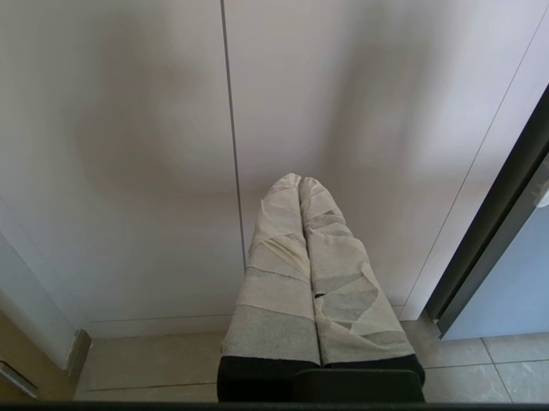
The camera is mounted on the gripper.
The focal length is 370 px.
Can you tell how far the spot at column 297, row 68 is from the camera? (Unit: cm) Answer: 56.4
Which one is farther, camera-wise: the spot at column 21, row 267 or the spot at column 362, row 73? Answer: spot at column 21, row 267
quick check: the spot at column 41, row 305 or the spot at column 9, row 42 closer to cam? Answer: spot at column 9, row 42
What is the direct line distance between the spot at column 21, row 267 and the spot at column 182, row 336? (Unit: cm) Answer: 50.8
